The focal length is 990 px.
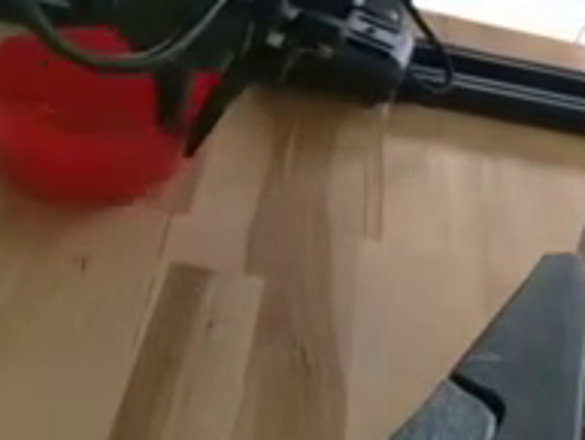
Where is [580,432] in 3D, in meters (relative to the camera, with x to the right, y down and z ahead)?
(0.020, 0.015, 0.067)

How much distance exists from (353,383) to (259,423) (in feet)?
0.157

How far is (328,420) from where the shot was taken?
1.369ft

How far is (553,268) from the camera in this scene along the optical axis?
0.098 meters

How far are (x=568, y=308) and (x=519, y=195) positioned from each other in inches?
20.43

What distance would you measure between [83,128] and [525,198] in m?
0.260

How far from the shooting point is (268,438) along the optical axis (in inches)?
15.97

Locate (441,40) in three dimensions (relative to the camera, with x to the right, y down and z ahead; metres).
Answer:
(0.111, -0.133, 0.720)

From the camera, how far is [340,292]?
0.490 m

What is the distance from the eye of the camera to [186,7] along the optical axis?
0.388 meters

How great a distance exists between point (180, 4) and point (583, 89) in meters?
0.415

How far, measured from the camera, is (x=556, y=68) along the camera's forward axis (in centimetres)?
73.4

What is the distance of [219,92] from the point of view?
1.546ft

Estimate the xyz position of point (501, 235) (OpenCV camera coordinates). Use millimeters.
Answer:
(119, 9, 552)

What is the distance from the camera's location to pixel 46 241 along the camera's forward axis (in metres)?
0.491

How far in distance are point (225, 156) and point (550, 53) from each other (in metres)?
0.323

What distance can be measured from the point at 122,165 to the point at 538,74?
1.130 feet

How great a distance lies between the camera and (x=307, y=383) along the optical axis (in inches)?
17.11
